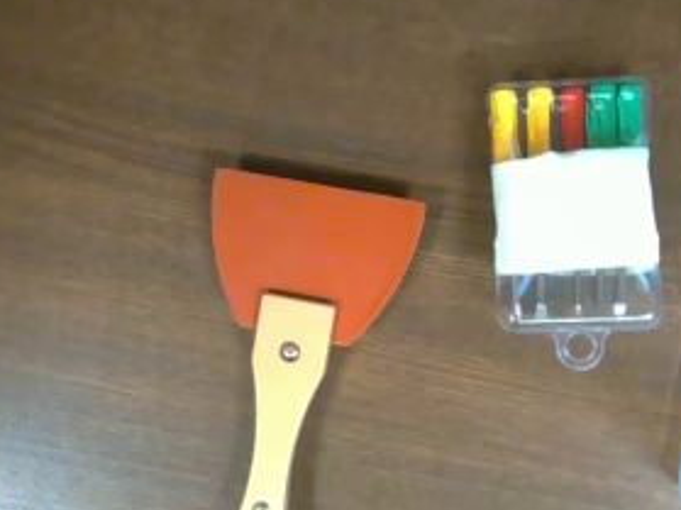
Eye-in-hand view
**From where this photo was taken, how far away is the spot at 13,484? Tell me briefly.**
39.8 cm or so.

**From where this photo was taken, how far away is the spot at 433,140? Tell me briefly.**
36.8 cm or so.

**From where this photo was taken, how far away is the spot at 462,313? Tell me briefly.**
36.9 cm or so.

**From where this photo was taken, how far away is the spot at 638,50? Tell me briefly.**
35.5 cm or so.

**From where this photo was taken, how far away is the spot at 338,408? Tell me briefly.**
37.7 cm or so.

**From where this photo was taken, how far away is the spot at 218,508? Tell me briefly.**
38.6 cm or so.

